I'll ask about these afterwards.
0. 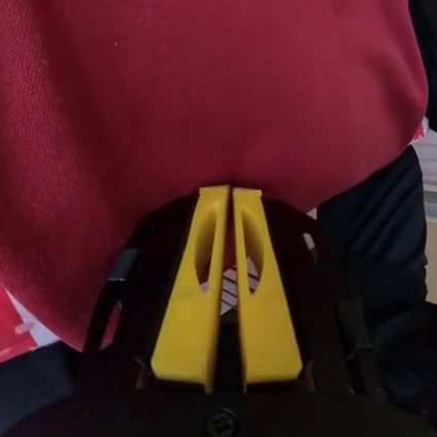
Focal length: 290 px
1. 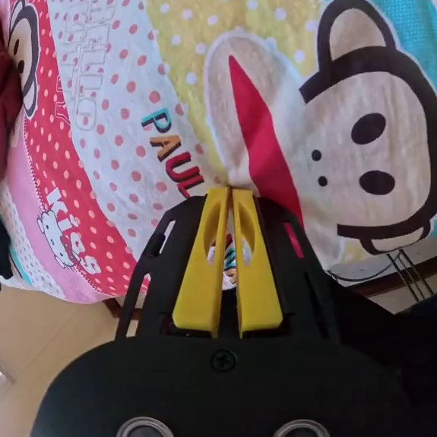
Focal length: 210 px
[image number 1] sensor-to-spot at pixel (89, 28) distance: 11.3cm
